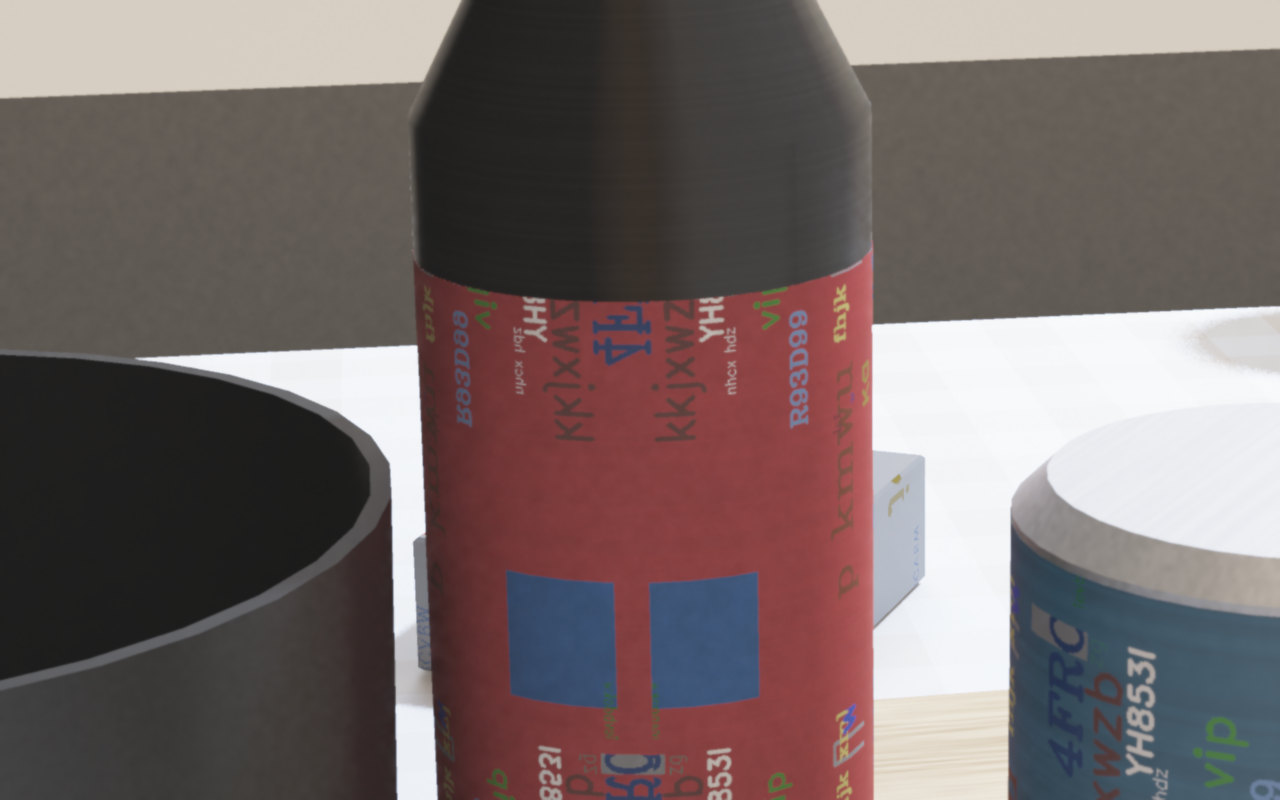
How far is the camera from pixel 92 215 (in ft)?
13.496

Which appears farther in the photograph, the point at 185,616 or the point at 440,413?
the point at 185,616

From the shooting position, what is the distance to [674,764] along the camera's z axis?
456 mm

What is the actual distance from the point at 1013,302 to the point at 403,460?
2830 mm

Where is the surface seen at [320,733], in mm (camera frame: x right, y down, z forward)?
(-42, 44, 419)

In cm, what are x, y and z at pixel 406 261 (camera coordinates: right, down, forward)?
(-28.0, -16.6, 382.9)

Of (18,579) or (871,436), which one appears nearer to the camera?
(871,436)

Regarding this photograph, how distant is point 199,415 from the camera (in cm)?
51.0

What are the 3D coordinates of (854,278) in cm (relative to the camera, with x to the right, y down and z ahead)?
(3.1, -1.7, 45.5)

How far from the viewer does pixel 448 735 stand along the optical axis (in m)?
0.476

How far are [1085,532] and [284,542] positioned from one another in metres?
0.191

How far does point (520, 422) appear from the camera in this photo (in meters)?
0.447

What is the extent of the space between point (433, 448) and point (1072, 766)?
146 millimetres

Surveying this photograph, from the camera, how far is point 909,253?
3.809m

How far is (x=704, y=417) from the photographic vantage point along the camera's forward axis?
0.443 m

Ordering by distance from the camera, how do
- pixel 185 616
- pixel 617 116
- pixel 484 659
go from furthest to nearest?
1. pixel 185 616
2. pixel 484 659
3. pixel 617 116

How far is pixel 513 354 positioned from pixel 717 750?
2.54 inches

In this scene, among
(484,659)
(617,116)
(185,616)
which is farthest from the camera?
(185,616)

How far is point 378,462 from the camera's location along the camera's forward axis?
1.511ft

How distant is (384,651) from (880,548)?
233 millimetres

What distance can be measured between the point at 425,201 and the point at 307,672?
0.076m

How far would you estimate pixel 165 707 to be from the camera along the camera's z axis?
0.392 metres
